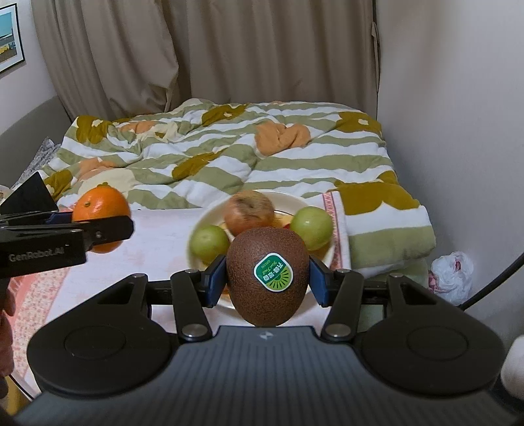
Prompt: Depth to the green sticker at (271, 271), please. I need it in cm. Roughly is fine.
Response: 12cm

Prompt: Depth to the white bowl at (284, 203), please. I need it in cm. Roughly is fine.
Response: 38cm

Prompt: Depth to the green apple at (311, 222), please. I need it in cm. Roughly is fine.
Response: 29cm

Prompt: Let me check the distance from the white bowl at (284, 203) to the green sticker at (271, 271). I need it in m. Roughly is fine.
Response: 0.27m

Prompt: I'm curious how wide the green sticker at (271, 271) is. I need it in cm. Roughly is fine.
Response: 2cm

